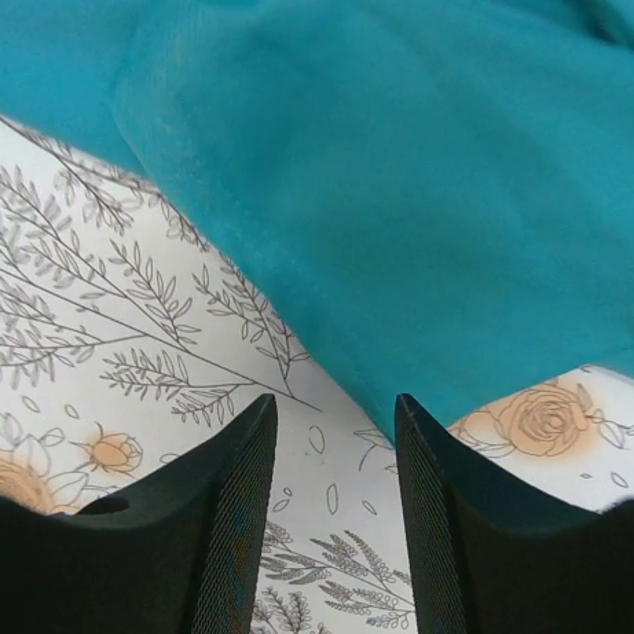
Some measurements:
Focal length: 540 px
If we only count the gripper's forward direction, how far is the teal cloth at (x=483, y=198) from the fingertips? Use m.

I'd say 0.04 metres.

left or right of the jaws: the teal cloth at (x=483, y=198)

For the teal cloth at (x=483, y=198), it's right.

